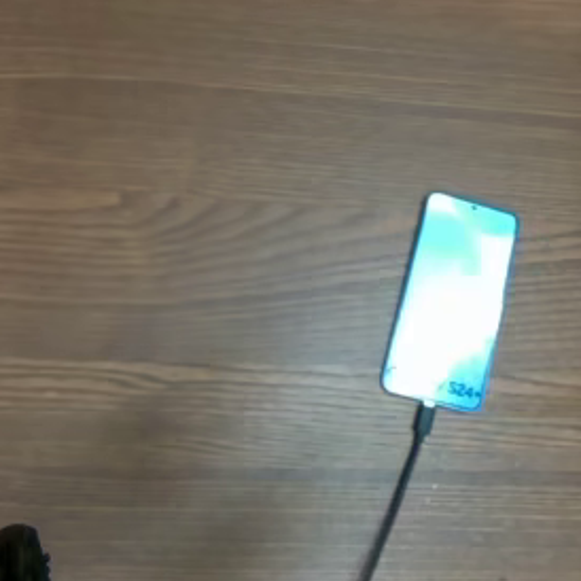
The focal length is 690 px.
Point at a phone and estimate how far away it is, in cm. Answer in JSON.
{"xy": [437, 363], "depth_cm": 50.6}
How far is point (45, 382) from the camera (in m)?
0.466
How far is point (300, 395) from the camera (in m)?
0.494
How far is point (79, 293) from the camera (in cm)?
48.0
